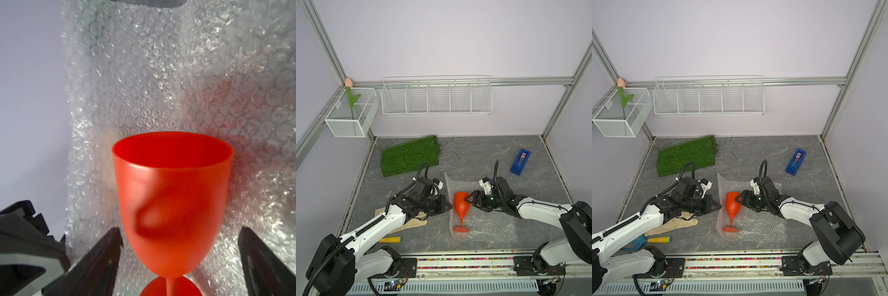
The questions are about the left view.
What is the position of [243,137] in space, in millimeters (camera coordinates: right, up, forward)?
(70, 7, 110)

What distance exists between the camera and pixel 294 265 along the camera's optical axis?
0.092 metres

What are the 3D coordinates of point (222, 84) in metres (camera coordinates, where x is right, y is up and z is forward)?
(0.057, 0.045, 0.117)

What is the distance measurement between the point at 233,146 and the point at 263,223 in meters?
0.055

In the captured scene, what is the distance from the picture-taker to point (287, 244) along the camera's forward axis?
9.4 centimetres

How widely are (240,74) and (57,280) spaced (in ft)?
0.673

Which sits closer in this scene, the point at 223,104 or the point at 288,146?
the point at 288,146

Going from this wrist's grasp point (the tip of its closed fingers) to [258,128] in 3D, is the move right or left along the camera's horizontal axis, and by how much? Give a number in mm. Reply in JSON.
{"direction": "right", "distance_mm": 56}

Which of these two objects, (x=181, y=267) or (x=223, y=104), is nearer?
(x=181, y=267)

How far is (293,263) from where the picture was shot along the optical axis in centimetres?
9.2

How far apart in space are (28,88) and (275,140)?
663 millimetres

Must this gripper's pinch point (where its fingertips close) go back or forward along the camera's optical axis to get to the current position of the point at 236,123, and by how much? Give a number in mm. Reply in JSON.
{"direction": "forward", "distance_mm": 19}

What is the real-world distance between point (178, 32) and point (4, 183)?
0.676 metres

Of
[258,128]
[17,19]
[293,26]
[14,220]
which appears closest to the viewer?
[293,26]

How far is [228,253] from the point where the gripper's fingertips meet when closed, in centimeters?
8.0

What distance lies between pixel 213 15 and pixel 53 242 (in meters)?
0.215

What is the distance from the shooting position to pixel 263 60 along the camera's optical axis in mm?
91

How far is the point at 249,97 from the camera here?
102 mm

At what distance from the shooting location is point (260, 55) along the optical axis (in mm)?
92

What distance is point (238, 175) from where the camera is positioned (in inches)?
4.69

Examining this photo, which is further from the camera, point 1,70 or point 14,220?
point 1,70

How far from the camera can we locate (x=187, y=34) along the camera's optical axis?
0.450 ft

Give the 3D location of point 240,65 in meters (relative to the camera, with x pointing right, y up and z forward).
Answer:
(0.064, 0.053, 0.104)

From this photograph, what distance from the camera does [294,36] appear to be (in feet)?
0.247

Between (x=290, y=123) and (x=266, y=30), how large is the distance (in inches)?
2.14

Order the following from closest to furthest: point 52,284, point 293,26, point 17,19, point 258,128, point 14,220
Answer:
point 293,26, point 258,128, point 52,284, point 14,220, point 17,19

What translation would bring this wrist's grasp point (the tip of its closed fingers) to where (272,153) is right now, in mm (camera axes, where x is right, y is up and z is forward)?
(62, 45, 0)
